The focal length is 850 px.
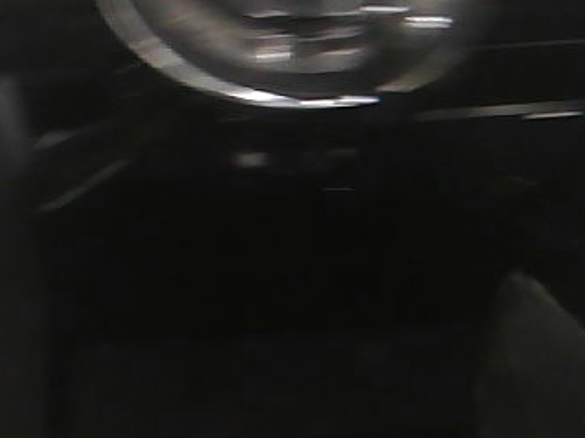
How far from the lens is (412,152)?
0.355 m

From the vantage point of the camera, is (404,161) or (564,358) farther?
(404,161)

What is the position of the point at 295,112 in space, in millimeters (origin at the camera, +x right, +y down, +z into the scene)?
(2, -45, 359)

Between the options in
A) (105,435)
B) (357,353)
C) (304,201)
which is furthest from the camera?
(304,201)

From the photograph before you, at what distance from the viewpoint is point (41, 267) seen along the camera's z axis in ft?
1.037

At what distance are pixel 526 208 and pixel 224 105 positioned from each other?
128 millimetres

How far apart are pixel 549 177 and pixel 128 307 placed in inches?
6.87

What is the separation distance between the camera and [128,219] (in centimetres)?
32.9

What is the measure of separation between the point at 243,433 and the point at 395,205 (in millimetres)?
108

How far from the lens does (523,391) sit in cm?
9.7

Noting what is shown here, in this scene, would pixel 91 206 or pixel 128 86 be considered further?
pixel 128 86

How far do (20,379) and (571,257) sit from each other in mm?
208

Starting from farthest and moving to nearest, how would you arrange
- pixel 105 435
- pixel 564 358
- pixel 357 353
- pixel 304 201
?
pixel 304 201 → pixel 357 353 → pixel 105 435 → pixel 564 358

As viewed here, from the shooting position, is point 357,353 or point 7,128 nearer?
point 357,353

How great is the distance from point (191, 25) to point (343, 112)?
7.6 centimetres

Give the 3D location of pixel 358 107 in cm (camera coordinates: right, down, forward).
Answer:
(2.8, -4.7, 36.3)

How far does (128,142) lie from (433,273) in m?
0.132

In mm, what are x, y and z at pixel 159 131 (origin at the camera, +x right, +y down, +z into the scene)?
(-55, -36, 350)

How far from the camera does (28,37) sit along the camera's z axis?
14.62 inches

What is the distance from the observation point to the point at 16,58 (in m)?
0.365

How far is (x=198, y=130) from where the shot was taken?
1.155 feet

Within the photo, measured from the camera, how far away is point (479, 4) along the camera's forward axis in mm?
386

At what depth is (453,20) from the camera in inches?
14.99
